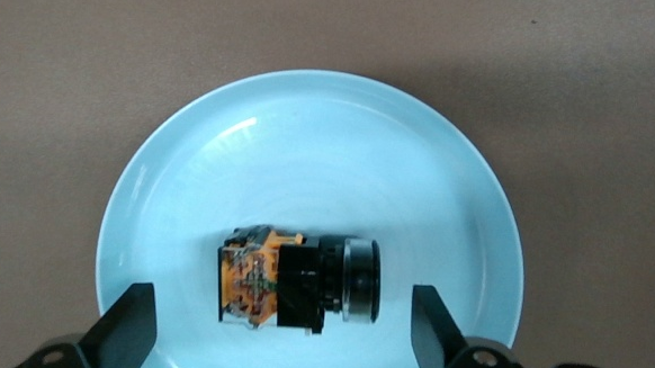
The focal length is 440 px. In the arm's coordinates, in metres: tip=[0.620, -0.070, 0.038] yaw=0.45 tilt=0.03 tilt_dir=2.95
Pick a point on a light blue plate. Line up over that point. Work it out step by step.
Light blue plate: pixel (311, 151)
Where the gripper would land: (286, 296)
Offset right in the picture ≈ 0.011 m
Offset up in the picture ≈ 0.057 m
Picture right, in the arm's axes = (cos(yaw), sin(yaw)) = (cos(0.45), sin(0.45)) = (0.900, 0.435)
Picture up, in the arm's axes = (-sin(yaw), cos(yaw)) = (-0.435, 0.900)
Move = offset right × picture right + offset up × picture up = 0.011 × (0.900, 0.435) + 0.057 × (-0.435, 0.900) = (-0.015, 0.056) m
Goal = tip + move = (0.620, -0.070) + (-0.015, 0.056) = (0.605, -0.014) m
Distance to move = √((-0.015)² + 0.056²) = 0.058 m
Lined up to begin with (within 0.02 m)? 0.058 ≥ 0.02, so no
